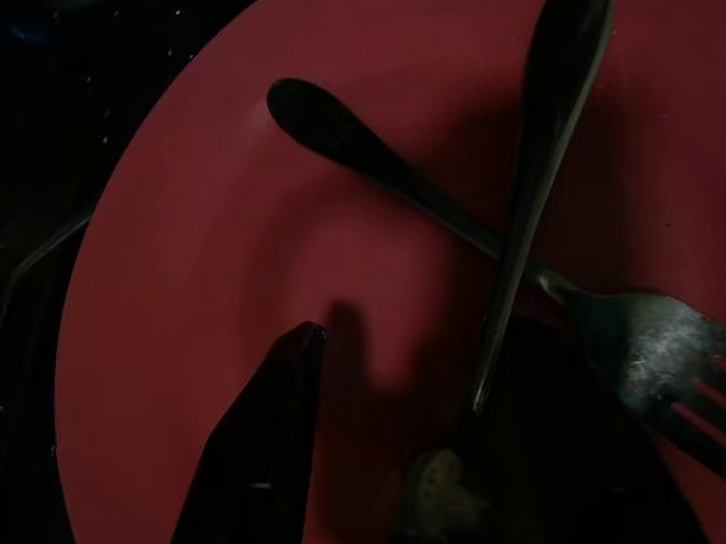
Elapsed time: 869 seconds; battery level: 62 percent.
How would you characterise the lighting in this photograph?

The lighting is very dim, leaving much of the image in deep shadow.

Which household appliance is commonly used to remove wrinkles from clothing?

An iron.

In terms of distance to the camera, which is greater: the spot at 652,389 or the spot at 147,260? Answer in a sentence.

The spot at 147,260 is deeper.

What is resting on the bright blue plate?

The plate is red rather than blue, and it holds a fork and another metal utensil.

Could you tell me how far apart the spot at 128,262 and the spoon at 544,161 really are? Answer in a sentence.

That's roughly 4.7 in.

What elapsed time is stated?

The stated elapsed time is 869 seconds.

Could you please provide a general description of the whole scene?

A round red plate rests on a dark, speckled surface and holds a metal fork crossed by another metal utensil. Dark gripper fingers reach in from the bottom of the view. A thin, curved metallic item is partly visible at the left edge.

